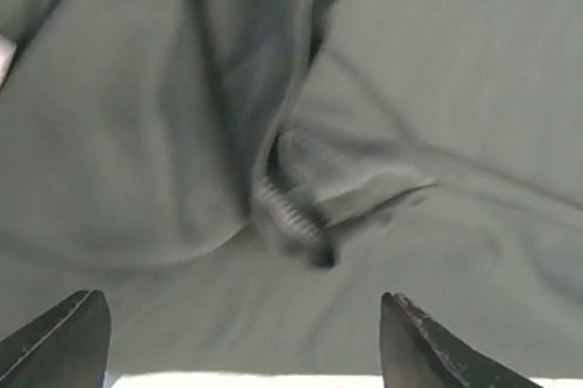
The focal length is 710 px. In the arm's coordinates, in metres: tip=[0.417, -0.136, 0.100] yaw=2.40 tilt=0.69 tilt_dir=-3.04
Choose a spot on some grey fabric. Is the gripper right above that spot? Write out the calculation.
Grey fabric: pixel (551, 110)
Spot straight below the gripper: (116, 183)
Offset right in the image ≈ 0.202 m
Offset up in the image ≈ 0.002 m
Image right, in the arm's axes = (cos(yaw), sin(yaw)) = (cos(2.40), sin(2.40)) = (-0.737, 0.675)
Image up, in the arm's axes = (-sin(yaw), cos(yaw)) = (-0.675, -0.737)
Move = offset right × image right + offset up × image up = 0.202 × (-0.737, 0.675) + 0.002 × (-0.675, -0.737) = (-0.150, 0.135) m
Goal = tip + move = (0.417, -0.136) + (-0.150, 0.135) = (0.267, -0.001) m
Length of the move = √((-0.150)² + 0.135²) = 0.202 m
Lined up (within 0.02 m)? 0.202 ≥ 0.02, so no
